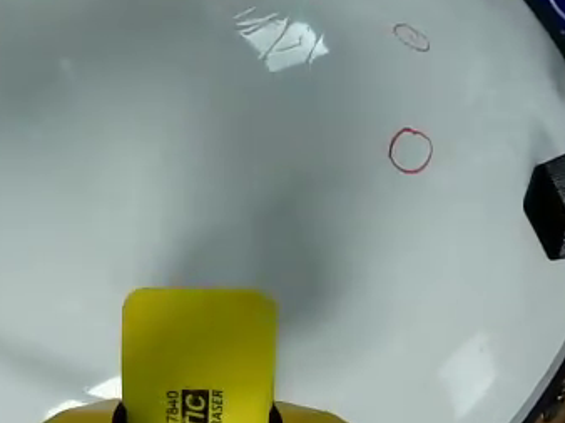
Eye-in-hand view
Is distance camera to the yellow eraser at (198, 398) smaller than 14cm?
yes
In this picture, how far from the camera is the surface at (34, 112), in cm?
Around 17.4cm.
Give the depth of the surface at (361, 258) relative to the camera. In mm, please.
I'd say 210mm.
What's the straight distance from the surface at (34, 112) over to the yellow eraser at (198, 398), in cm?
Around 19.4cm.
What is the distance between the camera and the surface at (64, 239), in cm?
Looks like 16.3cm.
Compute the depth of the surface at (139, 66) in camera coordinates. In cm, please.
It's about 20.0cm away.
